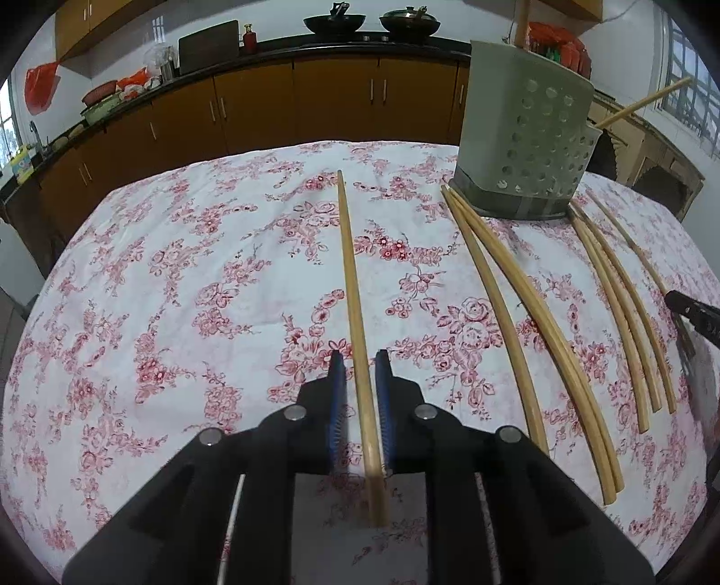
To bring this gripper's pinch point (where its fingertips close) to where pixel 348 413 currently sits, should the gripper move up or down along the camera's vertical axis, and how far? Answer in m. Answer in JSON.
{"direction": "down", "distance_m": 0.019}

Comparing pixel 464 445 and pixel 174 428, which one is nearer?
pixel 464 445

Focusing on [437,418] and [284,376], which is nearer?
[437,418]

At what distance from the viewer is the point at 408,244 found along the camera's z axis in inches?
7.27

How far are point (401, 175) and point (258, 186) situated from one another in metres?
0.137

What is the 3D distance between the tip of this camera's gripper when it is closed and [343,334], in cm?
1.9

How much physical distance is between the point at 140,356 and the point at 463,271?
211 mm

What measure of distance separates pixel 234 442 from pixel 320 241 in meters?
0.143

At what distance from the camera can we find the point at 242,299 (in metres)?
0.154

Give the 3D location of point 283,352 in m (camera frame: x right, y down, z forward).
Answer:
(-0.038, 0.030, 0.134)

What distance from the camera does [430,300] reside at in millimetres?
155

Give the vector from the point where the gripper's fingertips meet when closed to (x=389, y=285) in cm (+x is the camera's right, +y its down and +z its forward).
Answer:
(1.8, -4.0, 3.1)

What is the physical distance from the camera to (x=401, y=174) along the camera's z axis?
9.75 inches

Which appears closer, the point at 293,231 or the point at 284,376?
the point at 284,376

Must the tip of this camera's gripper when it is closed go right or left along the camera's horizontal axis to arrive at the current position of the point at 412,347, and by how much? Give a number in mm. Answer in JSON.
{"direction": "right", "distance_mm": 27}

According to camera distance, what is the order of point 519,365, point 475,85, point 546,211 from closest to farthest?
point 519,365 < point 475,85 < point 546,211

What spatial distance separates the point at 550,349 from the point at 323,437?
0.449 feet

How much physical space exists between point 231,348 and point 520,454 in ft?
0.449

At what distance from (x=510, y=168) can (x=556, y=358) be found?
14.3 cm

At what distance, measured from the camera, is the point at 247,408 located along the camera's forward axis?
4.49 inches

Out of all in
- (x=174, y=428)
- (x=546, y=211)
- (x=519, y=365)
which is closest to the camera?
(x=174, y=428)

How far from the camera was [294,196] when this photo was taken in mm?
223

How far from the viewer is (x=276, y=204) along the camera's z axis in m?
0.215

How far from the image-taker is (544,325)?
5.38 inches

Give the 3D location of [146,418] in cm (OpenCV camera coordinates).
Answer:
(-11.3, 6.7, 10.3)

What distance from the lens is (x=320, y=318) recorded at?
14.6cm

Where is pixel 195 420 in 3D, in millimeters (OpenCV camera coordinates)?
(-79, 62, 107)
